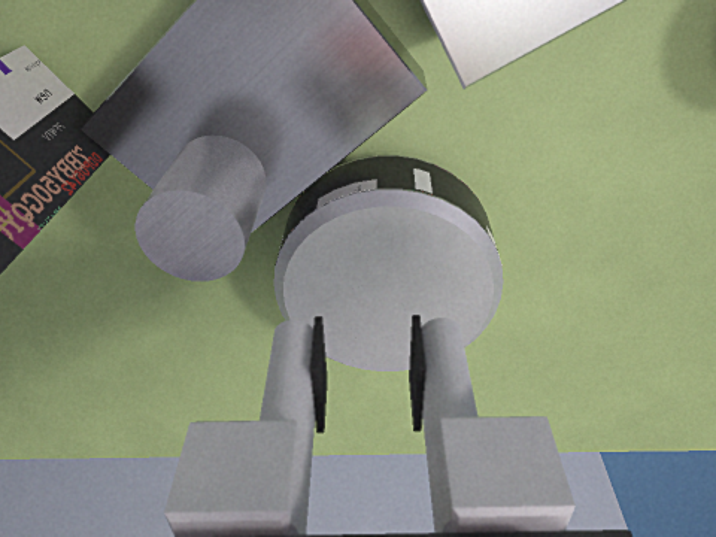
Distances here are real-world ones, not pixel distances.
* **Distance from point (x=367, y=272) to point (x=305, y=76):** 0.07 metres
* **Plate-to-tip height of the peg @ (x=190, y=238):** 0.04 metres
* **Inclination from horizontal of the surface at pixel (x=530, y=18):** 0 deg
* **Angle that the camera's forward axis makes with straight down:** 36 deg
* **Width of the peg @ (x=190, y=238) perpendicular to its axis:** 0.03 metres
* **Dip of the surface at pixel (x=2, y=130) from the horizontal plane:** 90 deg
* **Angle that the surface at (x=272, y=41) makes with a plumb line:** 90 deg
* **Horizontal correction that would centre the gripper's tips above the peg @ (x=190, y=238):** 0.05 metres
